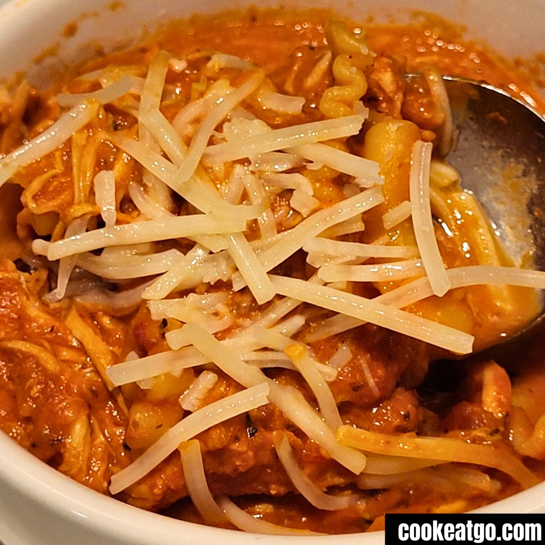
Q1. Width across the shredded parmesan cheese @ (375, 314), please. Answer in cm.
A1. 0.3 centimeters.

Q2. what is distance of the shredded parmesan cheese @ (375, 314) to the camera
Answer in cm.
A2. 17.0 centimeters.

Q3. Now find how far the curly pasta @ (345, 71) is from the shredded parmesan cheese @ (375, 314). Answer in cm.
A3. 4.6 centimeters.

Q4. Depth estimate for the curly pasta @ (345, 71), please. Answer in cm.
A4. 18.8 centimeters.

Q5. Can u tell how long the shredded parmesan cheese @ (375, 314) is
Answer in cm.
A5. 3.4 centimeters.

